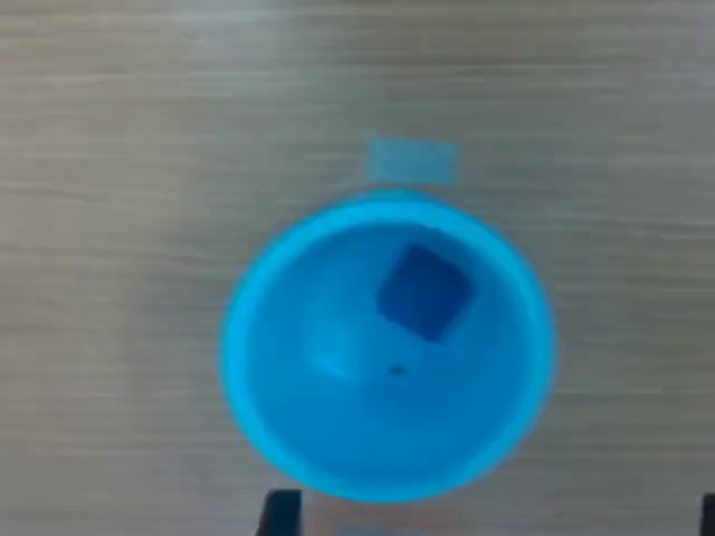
> Tell me which of the point at (241, 351) and the point at (658, 327) is more distant from the lens.
point at (658, 327)
> If I'm looking through this camera, how far away is the point at (307, 389) (millimetres)? Just the number.
257
> Between the point at (602, 362) and the point at (156, 216), how far is it (millimetres)? Just the number.
190
> How far does the point at (555, 371) lie from the point of view of this shot (millimetres)? Just the number.
285
> Tell me if the point at (696, 395) is nearer to the camera than 150 mm.
No.
